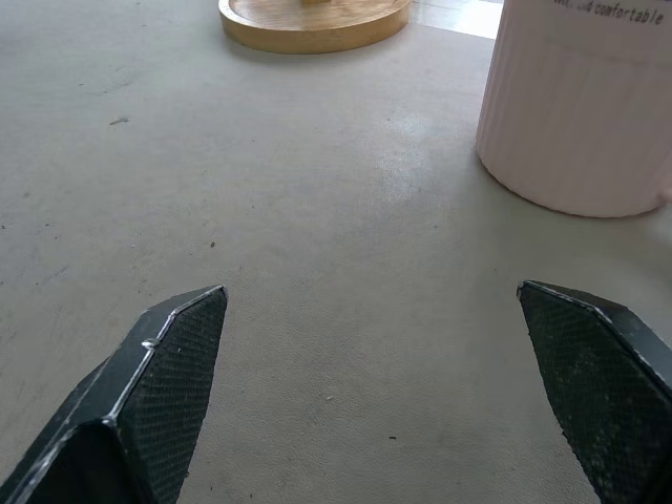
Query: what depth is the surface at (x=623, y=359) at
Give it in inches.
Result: About 2.6 inches from the camera.
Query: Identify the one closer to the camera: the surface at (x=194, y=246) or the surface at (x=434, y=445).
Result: It's the surface at (x=434, y=445).
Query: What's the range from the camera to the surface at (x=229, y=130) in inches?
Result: It's roughly 7.5 inches from the lens.
